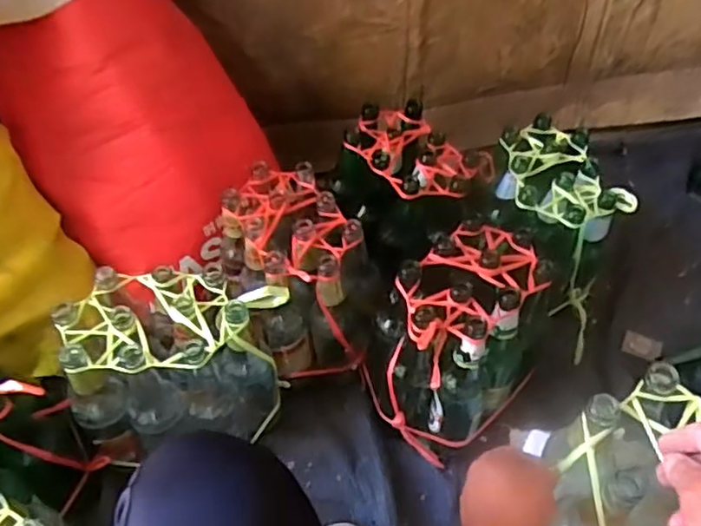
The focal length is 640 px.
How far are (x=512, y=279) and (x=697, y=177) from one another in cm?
67.0

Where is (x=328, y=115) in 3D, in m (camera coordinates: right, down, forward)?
(-0.041, -0.273, 1.197)

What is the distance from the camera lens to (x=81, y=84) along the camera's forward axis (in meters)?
0.832

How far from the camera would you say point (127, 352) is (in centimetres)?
73.6

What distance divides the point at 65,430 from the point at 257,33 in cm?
66.4

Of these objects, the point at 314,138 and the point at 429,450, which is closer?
the point at 429,450

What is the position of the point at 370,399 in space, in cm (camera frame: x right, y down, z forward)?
(2.9, 20.2, 95.1)

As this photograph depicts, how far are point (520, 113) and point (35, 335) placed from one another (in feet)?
3.025

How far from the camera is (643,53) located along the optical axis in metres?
1.220

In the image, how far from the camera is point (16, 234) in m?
0.839

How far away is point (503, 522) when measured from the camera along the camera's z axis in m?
0.467

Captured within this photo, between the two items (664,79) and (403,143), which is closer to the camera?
(403,143)

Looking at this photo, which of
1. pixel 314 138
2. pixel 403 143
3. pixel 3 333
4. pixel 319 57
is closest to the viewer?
pixel 3 333

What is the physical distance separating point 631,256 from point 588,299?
0.190 meters

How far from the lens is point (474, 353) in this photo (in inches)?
30.51

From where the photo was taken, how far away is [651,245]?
1.187 metres

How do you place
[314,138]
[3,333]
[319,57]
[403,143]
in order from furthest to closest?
1. [314,138]
2. [319,57]
3. [403,143]
4. [3,333]

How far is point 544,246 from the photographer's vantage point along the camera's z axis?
0.988m

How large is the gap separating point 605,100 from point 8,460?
1176 mm

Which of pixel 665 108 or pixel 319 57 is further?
pixel 665 108

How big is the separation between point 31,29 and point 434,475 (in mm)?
789

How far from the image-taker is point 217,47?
106.0cm

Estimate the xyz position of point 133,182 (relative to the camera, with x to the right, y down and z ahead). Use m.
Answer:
(-0.302, -0.111, 0.895)
